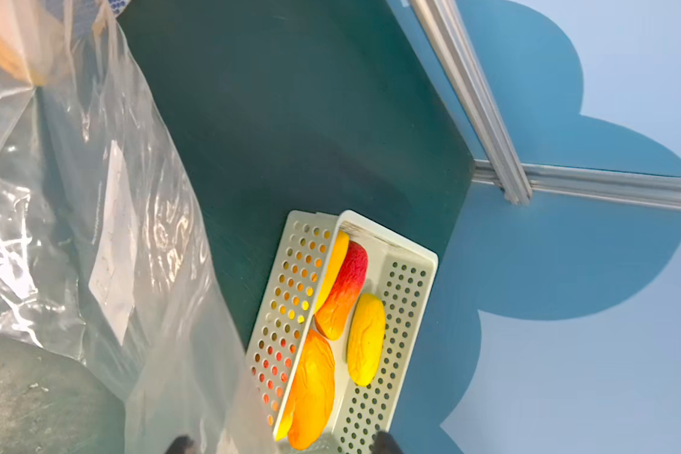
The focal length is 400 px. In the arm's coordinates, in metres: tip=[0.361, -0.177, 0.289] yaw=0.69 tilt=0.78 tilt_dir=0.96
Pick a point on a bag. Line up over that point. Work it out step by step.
Bag: at (32, 234)
Going straight down, the gripper lands at: (17, 208)
Error right in the image ≈ 0.006 m
Error up in the image ≈ -0.019 m
Image right, in the arm's axes = (cos(yaw), sin(yaw)) = (cos(0.69), sin(0.69)) = (0.771, 0.637)
Image up, in the arm's axes = (-sin(yaw), cos(yaw)) = (-0.637, 0.771)
Move = error right × image right + error up × image up = 0.006 × (0.771, 0.637) + (-0.019) × (-0.637, 0.771) = (0.017, -0.011) m
Goal = tip + move = (0.361, -0.177) + (0.017, -0.011) = (0.378, -0.188) m
Distance to move = √(0.017² + (-0.011)²) = 0.02025 m
Already lined up (within 0.02 m)? 0.02025 ≥ 0.02, so no
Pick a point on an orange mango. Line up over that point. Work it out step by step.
Orange mango: at (331, 316)
Going straight down, the gripper lands at: (17, 208)
Error right in the image ≈ 0.289 m
Error up in the image ≈ -0.174 m
Image right, in the arm's axes = (cos(yaw), sin(yaw)) = (cos(0.69), sin(0.69)) = (0.771, 0.637)
Image up, in the arm's axes = (-sin(yaw), cos(yaw)) = (-0.637, 0.771)
Move = error right × image right + error up × image up = 0.289 × (0.771, 0.637) + (-0.174) × (-0.637, 0.771) = (0.334, 0.050) m
Goal = tip + move = (0.361, -0.177) + (0.334, 0.050) = (0.695, -0.127) m
Distance to move = √(0.334² + 0.050²) = 0.338 m
Already lined up (within 0.02 m)? 0.338 ≥ 0.02, so no
